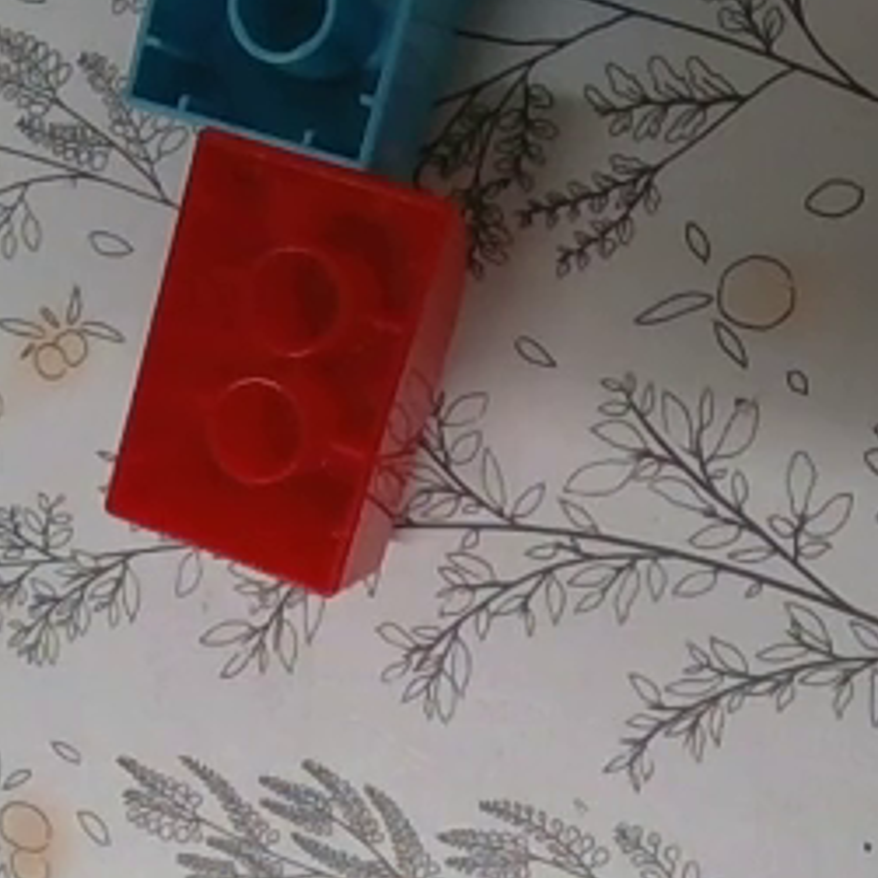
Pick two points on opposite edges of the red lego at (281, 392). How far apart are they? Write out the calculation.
Real size ≈ 4.7 cm
Edges: (234, 557), (345, 170)
Size in pixels = √((345 - 234)² + (557 - 170)²) = 403 px
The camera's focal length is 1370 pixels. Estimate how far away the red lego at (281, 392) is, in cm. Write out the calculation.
Distance = focal length · real size / size in pixels = 1370 · 4.7 / 403 = 16.0 cm
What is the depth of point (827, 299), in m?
0.16
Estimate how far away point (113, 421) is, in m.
0.19
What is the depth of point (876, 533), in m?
0.17
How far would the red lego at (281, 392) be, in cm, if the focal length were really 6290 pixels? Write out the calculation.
Distance = focal length · real size / size in pixels = 6290 · 4.7 / 403 = 73.4 cm
